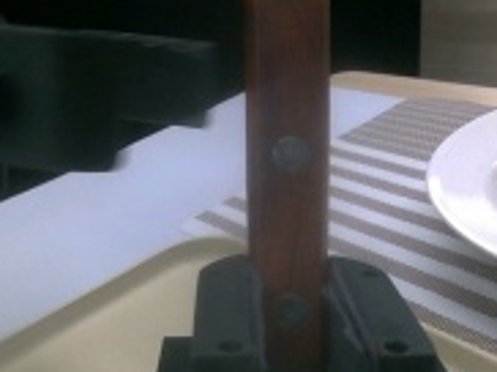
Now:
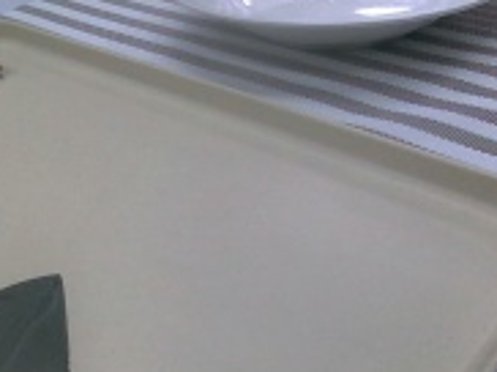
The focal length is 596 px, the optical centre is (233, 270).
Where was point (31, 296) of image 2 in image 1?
on the gripper
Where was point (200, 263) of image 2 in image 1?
out of view
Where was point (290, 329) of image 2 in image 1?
out of view
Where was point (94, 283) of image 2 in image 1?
out of view
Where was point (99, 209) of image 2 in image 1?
out of view
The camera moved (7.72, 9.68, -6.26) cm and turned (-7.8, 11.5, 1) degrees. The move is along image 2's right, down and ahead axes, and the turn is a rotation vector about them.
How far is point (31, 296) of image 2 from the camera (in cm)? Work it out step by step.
In image 1: it moves with the camera, so can't triangulate
Depth ≈ 8.6 cm
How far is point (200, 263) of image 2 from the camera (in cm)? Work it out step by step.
In image 1: out of view, so can't triangulate
Depth ≈ 20.5 cm
